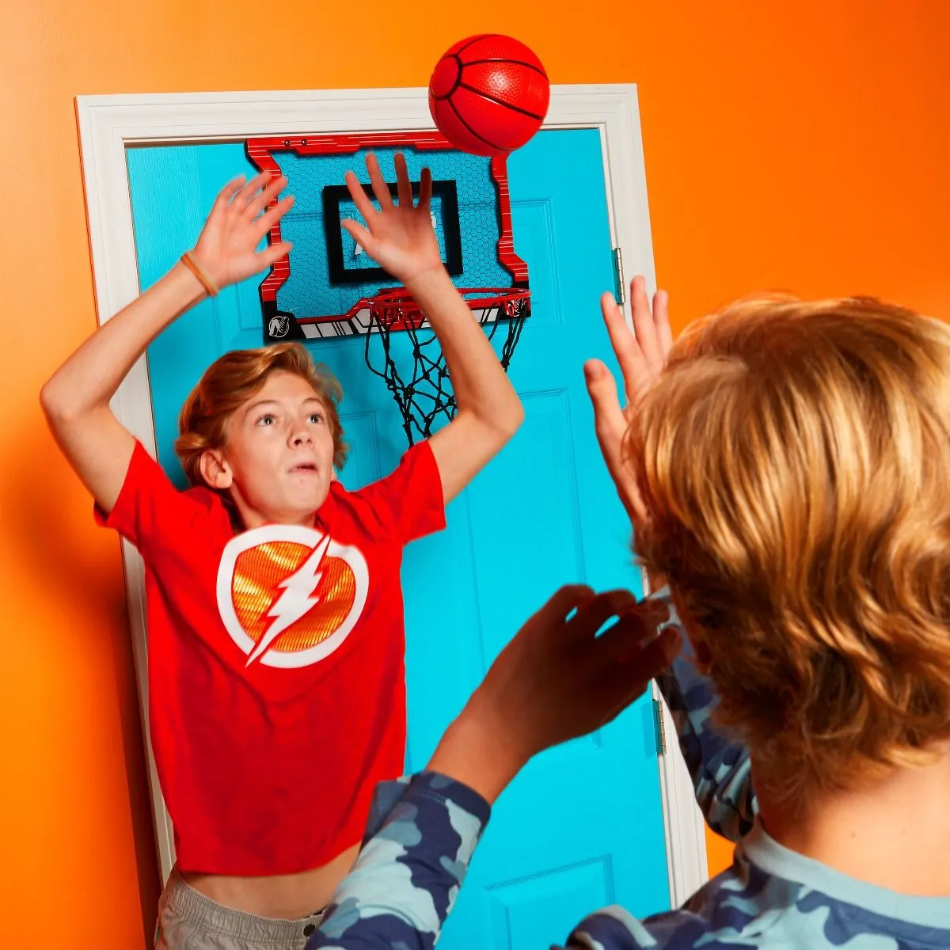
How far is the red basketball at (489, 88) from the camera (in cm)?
169.9
